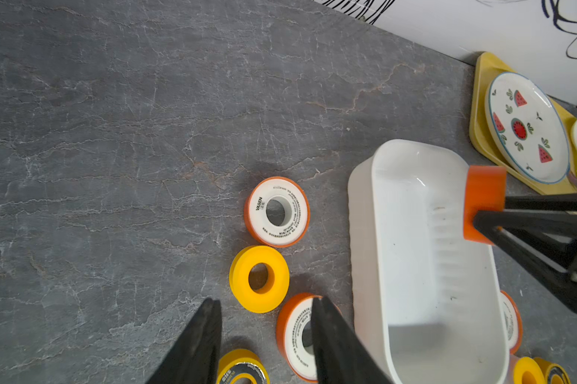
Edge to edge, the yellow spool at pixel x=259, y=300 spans 60 millimeters.
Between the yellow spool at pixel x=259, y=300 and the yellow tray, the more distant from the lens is the yellow tray.
